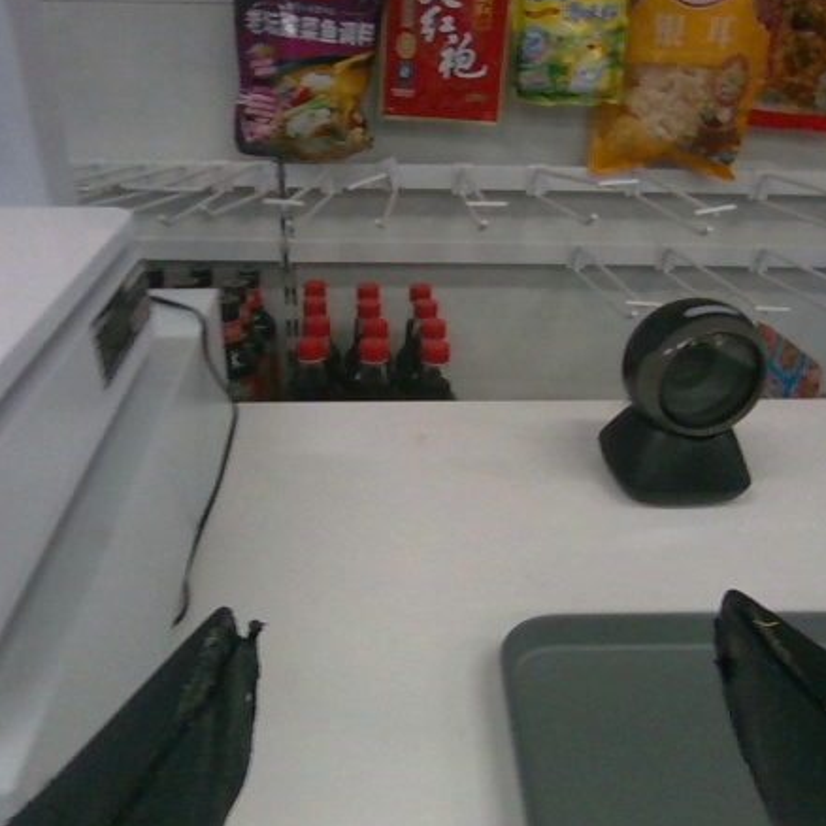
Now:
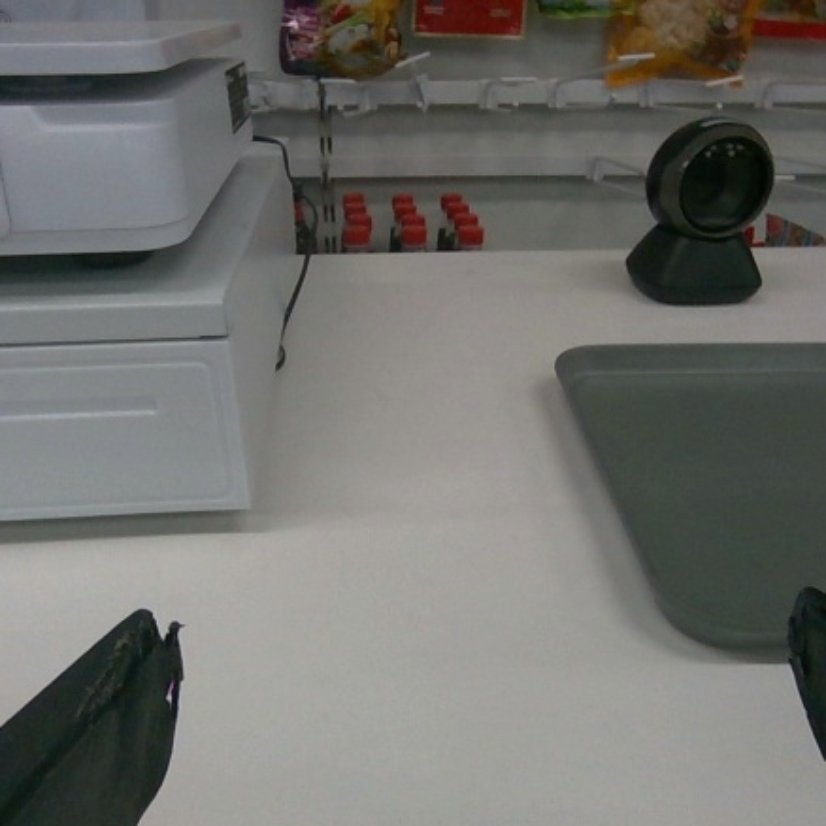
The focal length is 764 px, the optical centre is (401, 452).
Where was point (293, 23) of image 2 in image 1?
[249, 103]
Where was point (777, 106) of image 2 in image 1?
[772, 198]
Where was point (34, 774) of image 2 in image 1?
on the gripper
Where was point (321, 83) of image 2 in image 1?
[281, 166]
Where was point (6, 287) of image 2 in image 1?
out of view
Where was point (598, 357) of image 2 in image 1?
[554, 629]
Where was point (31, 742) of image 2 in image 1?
on the gripper
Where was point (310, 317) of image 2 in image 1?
[229, 521]
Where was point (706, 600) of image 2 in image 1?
out of view
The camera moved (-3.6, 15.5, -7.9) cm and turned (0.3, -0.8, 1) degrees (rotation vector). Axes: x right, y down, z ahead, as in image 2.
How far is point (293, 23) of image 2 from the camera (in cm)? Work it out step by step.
Match in image 1: (249, 103)
Lens distortion: small
Without the rotation = (249, 103) rotated by (-0.3, 0.8, -1) degrees = (254, 111)
Disparity in y = 111 - 23 = 88 px
Pixels from centre = 111 - 452 = -341 px
Depth = (focal length · move down - pixels from centre · move ahead) / disparity = (764 · 15.5 - (-341) · (-7.9)) / 88 = (11842 - 2693.9) / 88 = 9148.1 / 88 = 104.0 cm
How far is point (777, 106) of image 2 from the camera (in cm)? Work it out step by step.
Match in image 1: (772, 198)
Lens distortion: small
Without the rotation = (772, 198) rotated by (-0.3, 0.8, -1) degrees = (780, 194)
Disparity in y = 194 - 106 = 88 px
Pixels from centre = 194 - 452 = -258 px
Depth = (focal length · move down - pixels from centre · move ahead) / disparity = (764 · 15.5 - (-258) · (-7.9)) / 88 = (11842 - 2038.2) / 88 = 9803.8 / 88 = 111.4 cm
